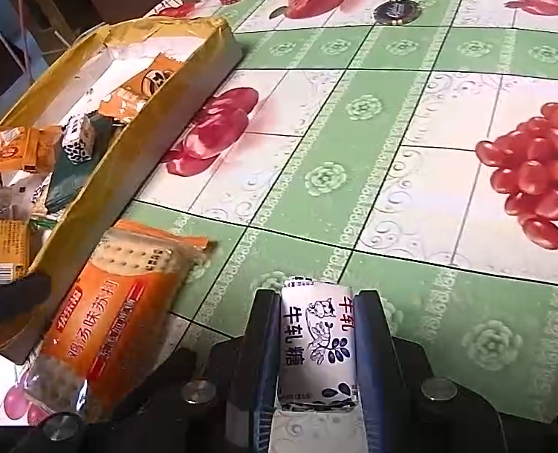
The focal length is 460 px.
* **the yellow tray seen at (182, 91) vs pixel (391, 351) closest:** Pixel (391, 351)
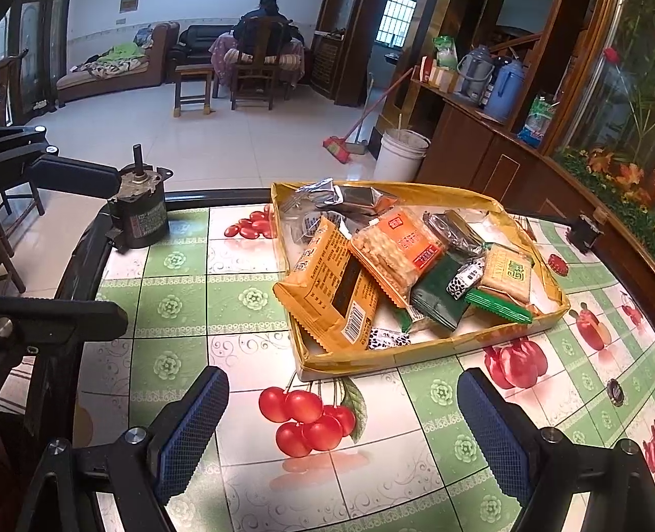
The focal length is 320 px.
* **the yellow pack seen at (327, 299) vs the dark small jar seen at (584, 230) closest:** The yellow pack
